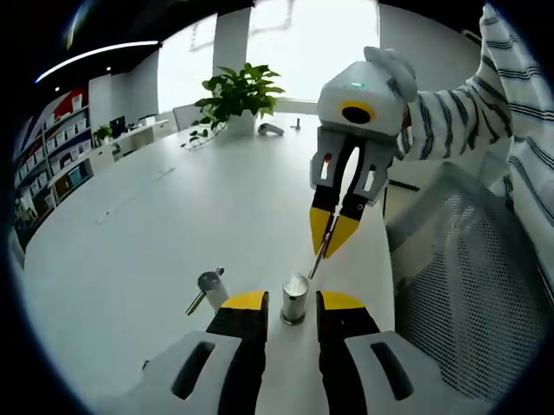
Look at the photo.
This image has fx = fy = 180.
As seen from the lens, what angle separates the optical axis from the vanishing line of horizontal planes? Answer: Approximately 35 deg
